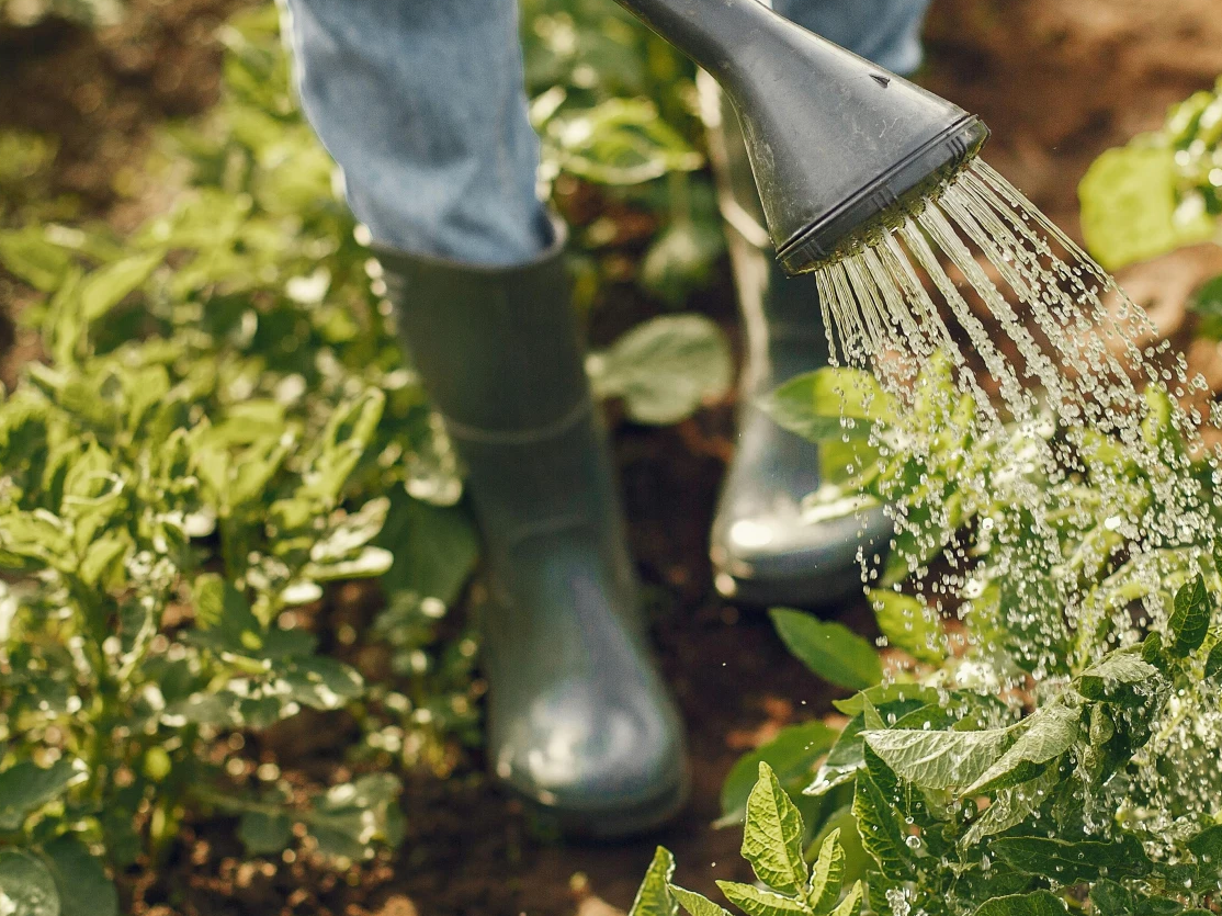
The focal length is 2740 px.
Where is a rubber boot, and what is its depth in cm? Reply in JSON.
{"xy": [543, 544], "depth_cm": 152.3}
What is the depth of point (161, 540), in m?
1.348
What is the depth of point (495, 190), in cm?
140.9
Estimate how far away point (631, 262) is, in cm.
184.3
